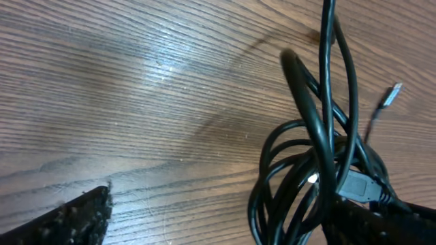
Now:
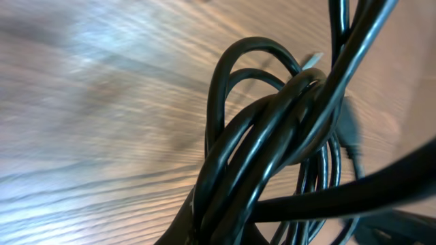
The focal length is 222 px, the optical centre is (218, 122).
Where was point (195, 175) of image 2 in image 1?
hidden
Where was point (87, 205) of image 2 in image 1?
[174, 202]
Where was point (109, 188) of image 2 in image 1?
[192, 188]
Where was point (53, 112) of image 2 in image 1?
[146, 118]
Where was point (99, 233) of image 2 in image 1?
[184, 229]
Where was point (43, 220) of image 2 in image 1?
[140, 214]
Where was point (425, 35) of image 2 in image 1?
out of view
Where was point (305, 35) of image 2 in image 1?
[384, 18]
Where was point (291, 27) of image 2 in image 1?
[367, 12]
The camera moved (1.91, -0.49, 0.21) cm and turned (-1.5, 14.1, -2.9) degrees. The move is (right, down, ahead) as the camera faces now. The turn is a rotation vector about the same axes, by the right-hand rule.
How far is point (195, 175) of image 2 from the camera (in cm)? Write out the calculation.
Same point in image 1: hidden, so can't triangulate
Estimated depth ≈ 25.2 cm
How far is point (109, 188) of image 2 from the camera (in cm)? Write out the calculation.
Same point in image 1: (192, 188)
Lens distortion: small
Corrected for the turn = (192, 188) rotated by (1.5, -14.1, 2.9) degrees = (131, 183)
Shift in x = 131 - 109 = 22 px
Pixels from centre = 131 - 218 = -87 px
Depth = (focal length * move right - pixels from centre * move ahead) / shift = (222 * 1.91 - (-87) * 0.21) / 22 = (424.02 - (-18.27)) / 22 = 442.29 / 22 = 20.1 cm
